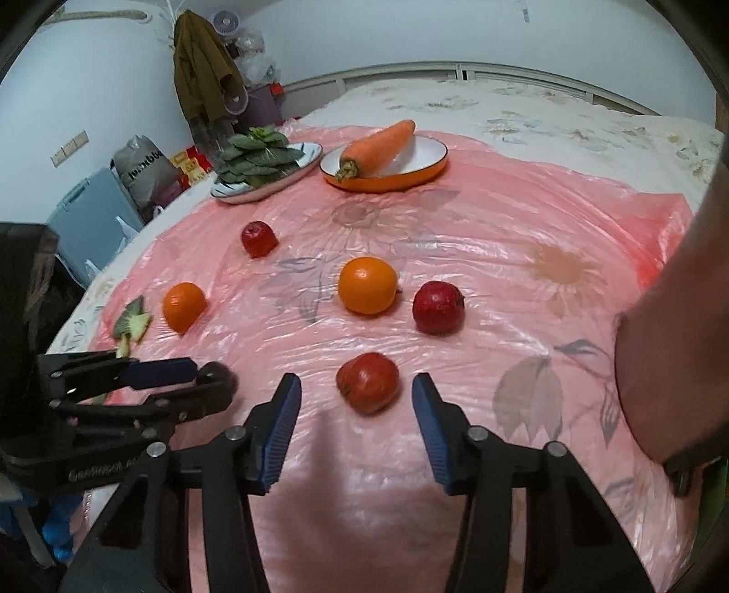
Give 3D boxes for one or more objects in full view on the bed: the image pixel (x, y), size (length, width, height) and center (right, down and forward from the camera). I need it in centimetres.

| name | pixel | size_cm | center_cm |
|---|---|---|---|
| dark red round fruit | [370, 382] | [3.0, 2.6, 2.2] | [0.4, 4.8, 14.2] |
| dark red round fruit | [438, 308] | [3.0, 2.5, 2.0] | [4.5, 0.8, 16.8] |
| orange fruit | [367, 285] | [3.8, 2.9, 2.4] | [0.3, -0.5, 18.6] |

